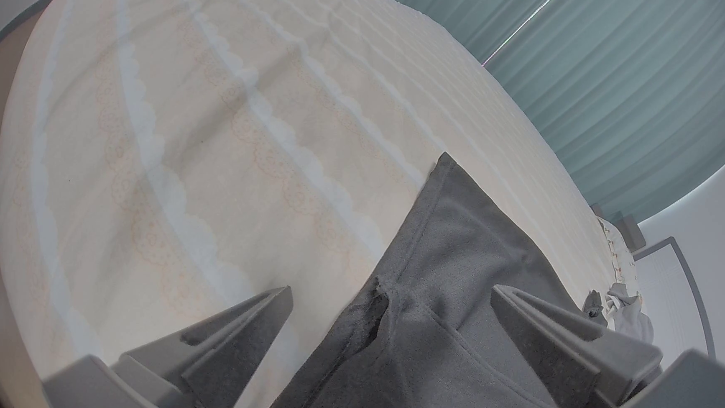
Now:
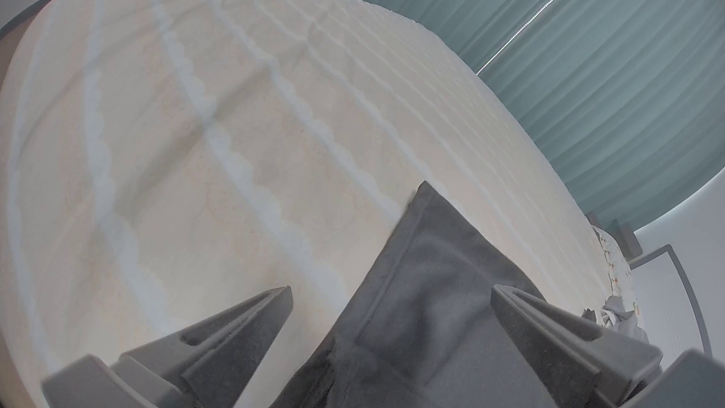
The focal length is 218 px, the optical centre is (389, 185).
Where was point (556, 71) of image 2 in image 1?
[560, 63]
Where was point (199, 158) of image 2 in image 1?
[245, 121]
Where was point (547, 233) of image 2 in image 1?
[553, 215]
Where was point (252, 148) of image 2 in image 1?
[293, 115]
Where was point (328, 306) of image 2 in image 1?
[368, 253]
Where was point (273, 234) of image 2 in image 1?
[317, 187]
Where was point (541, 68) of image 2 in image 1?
[546, 59]
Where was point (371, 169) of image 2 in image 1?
[396, 140]
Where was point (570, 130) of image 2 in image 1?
[574, 121]
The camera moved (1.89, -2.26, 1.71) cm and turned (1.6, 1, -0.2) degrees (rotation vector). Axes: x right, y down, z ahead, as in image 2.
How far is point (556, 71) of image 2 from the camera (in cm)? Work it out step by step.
Same point in image 1: (560, 63)
Lens distortion: too large to triangulate
Depth by eye ≈ 100.0 cm
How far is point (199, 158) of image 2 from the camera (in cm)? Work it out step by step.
Same point in image 1: (245, 121)
Lens distortion: too large to triangulate
Depth by eye ≈ 10.5 cm
